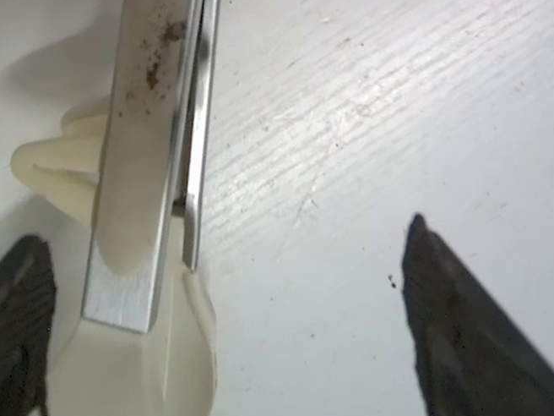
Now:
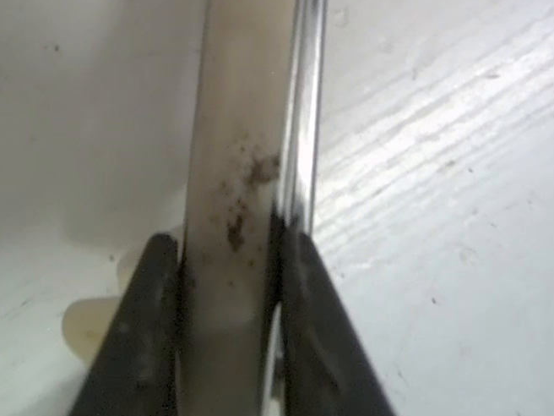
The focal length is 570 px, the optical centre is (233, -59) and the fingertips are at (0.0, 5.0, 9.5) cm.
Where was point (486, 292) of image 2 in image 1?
[376, 138]
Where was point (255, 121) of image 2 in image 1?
out of view
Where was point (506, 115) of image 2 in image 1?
[388, 2]
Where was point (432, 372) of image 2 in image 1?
[337, 198]
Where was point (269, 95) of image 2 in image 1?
out of view
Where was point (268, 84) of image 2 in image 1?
out of view
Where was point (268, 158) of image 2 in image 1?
[178, 22]
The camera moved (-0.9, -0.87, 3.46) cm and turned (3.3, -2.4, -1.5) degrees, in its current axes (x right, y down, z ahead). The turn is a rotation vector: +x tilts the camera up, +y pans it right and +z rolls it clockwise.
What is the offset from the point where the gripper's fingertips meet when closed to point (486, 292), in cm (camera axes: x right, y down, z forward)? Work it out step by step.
Same point in image 1: (376, 138)
Lens distortion: small
Corrected for the turn = (376, 138) rotated by (-3.3, 2.4, 1.5) degrees = (399, 182)
Parallax in y = 182 − 292 = -110 px
Pixels from centre = 182 − (-59) = 241 px
Depth = (focal length × move down − pixels from centre × move ahead) / parallax = (570 × (-0.87) − 241 × 3.46) / (-110) = (-495.9 − 833.86) / (-110) = -1329.76 / (-110) = 12.1 cm
Right of the camera ≈ 5.4 cm
Down from the camera ≈ 7.0 cm
Offset = (right, down, depth) − fingertips = (5.4, 7.0, 12.1) − (0.0, 5.0, 9.5) = (5.4, 2.0, 2.6) cm
If I closed now, would that point be between the fingertips? no
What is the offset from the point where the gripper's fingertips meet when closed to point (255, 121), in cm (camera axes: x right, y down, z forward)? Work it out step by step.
Same point in image 1: out of view, so can't triangulate
Depth ≈ 8.7 cm
Right of the camera = (x − centre x) × depth / focal length = (255 − 233) × 8.7 / 570 = 0.3 cm
Down from the camera = (y − centre y) × depth / focal length = (121 − (-59)) × 8.7 / 570 = 2.7 cm
Offset = (right, down, depth) − fingertips = (0.3, 2.7, 8.7) − (0.0, 5.0, 9.5) = (0.3, -2.3, -0.8) cm
If I closed now, would that point be between the fingertips? no
